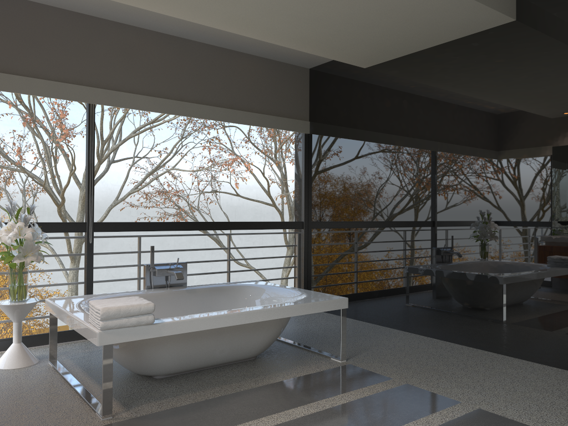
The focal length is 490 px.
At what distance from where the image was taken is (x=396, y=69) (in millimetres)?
5065

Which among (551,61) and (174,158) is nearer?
(551,61)

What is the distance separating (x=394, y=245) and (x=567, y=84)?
6.98ft

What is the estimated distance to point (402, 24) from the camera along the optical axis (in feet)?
13.7

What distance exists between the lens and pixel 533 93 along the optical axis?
155 inches

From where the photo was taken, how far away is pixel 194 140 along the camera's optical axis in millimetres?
7019

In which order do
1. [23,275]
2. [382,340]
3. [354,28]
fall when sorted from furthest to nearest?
[382,340]
[354,28]
[23,275]

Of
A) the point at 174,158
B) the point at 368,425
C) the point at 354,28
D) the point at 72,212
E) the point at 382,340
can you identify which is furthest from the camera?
the point at 174,158

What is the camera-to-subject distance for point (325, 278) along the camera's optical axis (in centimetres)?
587

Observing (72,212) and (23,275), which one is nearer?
(23,275)

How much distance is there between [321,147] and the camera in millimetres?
5961

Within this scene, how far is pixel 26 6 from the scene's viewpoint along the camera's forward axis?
4238mm

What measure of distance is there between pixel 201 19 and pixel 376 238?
9.11ft

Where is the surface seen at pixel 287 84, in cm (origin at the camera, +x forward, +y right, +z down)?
(596, 4, -150)

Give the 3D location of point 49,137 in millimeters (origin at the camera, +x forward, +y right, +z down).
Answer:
(15010, -7151, -2160)

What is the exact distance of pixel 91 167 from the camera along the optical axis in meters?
4.56

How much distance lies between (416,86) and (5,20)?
3.75 meters

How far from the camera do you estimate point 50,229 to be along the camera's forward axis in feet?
14.3

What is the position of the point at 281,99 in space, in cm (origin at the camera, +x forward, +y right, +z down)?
(590, -3, -130)

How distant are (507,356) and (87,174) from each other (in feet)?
13.1

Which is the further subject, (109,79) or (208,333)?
(109,79)

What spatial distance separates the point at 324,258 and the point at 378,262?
2.76 feet

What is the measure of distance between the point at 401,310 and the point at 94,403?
308cm
